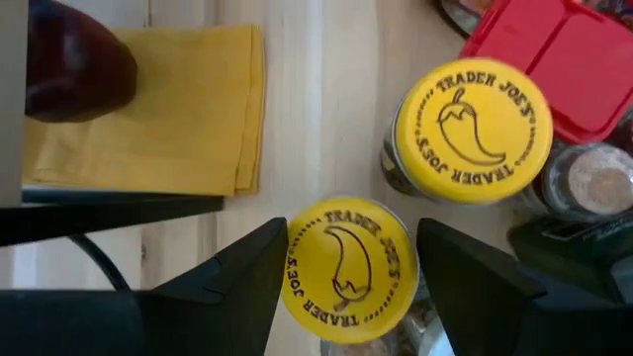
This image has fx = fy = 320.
Should someone behind the camera, looking the same way, grab the jar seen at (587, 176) with their left or right hand to avoid reaching across their body?
Right.

If the jar and the yellow lid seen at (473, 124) got mixed up and traded places, where would the jar sit relative to the yellow lid afterward, right or left?
Left.

Suppose the yellow lid gets nudged to the left in the picture; would it end up more centred?
Yes.

Of two statements, 'the yellow cloth seen at (174, 144) is left of the centre' and 'the yellow cloth seen at (174, 144) is right of the centre', which is true, the first or the second?
The first.

Would you be wrong to say the yellow cloth seen at (174, 144) is in neither the centre nor the left of the picture?
Yes.

